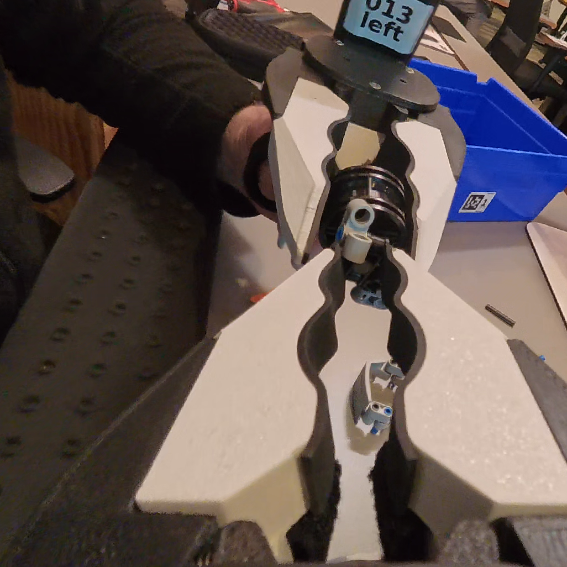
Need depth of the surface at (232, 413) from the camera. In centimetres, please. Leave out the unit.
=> 7.9
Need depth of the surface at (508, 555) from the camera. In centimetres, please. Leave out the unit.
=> 5.5
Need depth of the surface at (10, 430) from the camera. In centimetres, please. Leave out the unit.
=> 22.8
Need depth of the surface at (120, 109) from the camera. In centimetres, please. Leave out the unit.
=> 38.1
